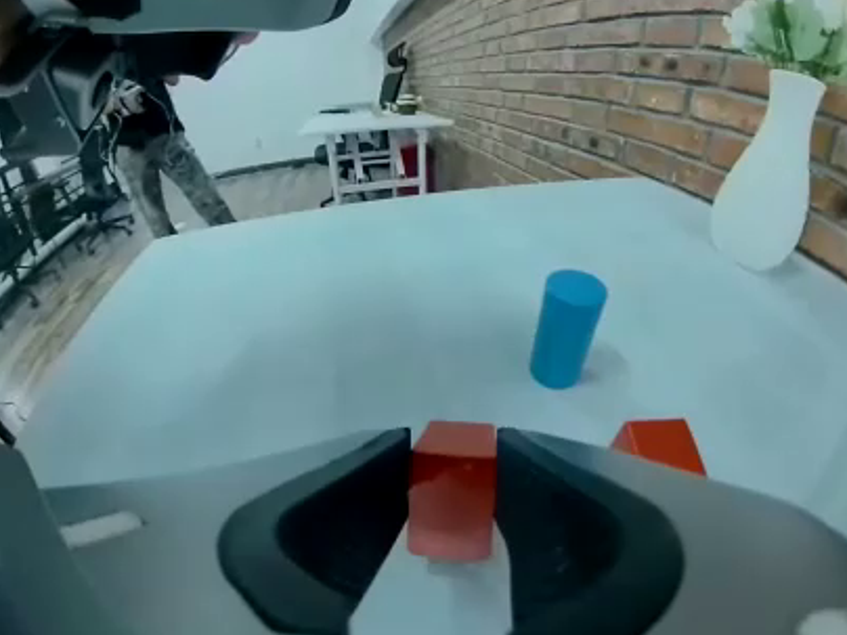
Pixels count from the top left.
Quick check: the upright blue cylinder wider than 6.6 centimeters? Reply YES or NO. NO
So how far away from us is the red block in this picture (centimeters)? ~10.1 centimeters
What is the distance between the camera and the upright blue cylinder (centimeters)? ~14.7 centimeters
Compute the norm of the vector from the upright blue cylinder at (565, 327) to the red block at (451, 497). Give it in centimeters. ~8.9 centimeters
